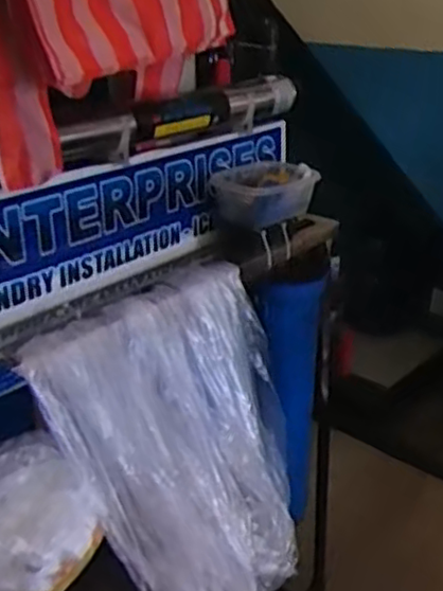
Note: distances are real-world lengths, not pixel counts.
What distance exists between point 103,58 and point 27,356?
0.345 meters

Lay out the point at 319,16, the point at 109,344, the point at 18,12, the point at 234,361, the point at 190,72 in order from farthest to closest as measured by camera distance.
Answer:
the point at 319,16
the point at 190,72
the point at 234,361
the point at 109,344
the point at 18,12

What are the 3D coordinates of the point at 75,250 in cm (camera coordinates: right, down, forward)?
(-18.7, -5.9, 94.1)

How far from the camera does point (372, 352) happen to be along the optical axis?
2388mm

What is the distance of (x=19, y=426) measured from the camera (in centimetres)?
85.4

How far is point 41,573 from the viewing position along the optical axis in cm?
72.1

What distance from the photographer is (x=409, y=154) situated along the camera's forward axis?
6.500ft

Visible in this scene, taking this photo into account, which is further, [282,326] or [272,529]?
[282,326]

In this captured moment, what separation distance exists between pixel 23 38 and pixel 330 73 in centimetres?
138.0

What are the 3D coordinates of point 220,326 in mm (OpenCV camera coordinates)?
(0, 41, 953)

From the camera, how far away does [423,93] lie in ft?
6.295

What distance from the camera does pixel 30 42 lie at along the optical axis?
0.765 m

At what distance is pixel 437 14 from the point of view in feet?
5.845

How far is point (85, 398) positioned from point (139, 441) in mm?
76

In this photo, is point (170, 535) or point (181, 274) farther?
point (181, 274)

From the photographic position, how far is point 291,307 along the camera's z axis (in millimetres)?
1163

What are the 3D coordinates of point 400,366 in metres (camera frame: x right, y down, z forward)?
(0.580, 0.232, 2.303)

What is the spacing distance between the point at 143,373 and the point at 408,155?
135.7 centimetres

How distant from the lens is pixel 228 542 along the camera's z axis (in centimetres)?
80.5

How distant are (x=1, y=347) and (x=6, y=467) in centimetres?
13.9

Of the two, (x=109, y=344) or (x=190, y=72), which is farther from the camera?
(x=190, y=72)

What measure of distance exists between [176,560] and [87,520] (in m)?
0.108

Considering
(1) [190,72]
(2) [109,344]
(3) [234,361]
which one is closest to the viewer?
(2) [109,344]
